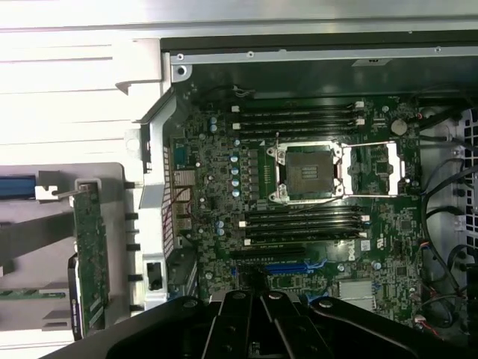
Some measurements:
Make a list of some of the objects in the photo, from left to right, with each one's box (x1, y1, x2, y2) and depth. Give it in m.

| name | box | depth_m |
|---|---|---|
| green circuit board card | [73, 182, 109, 337] | 0.315 |
| green computer motherboard | [170, 96, 421, 325] | 0.361 |
| black cable | [193, 84, 255, 105] | 0.325 |
| blue plastic part | [232, 259, 327, 276] | 0.361 |
| black cable | [419, 104, 473, 132] | 0.375 |
| black cable | [420, 135, 478, 153] | 0.379 |
| black cable | [421, 165, 478, 293] | 0.328 |
| black cable | [425, 300, 457, 329] | 0.360 |
| black cable | [426, 206, 465, 219] | 0.380 |
| black cable | [447, 244, 478, 271] | 0.360 |

